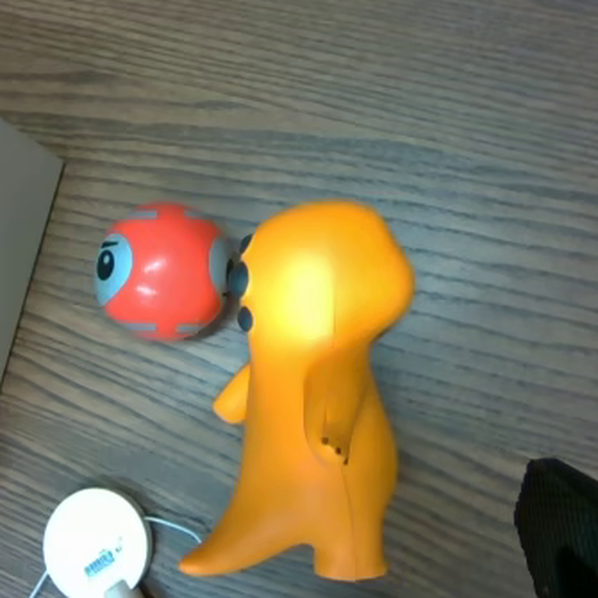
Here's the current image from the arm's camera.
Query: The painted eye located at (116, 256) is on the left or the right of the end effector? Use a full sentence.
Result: With respect to the fingers, the painted eye located at (116, 256) is located on the left.
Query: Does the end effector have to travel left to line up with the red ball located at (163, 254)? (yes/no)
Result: Yes.
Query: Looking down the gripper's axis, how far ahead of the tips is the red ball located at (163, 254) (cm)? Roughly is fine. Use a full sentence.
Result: Along the gripper's pointing direction, the red ball located at (163, 254) lies ahead of the fingertips by 14cm.
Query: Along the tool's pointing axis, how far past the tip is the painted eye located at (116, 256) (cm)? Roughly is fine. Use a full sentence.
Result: The approach-axis offset between the TCP and the painted eye located at (116, 256) is 14cm.
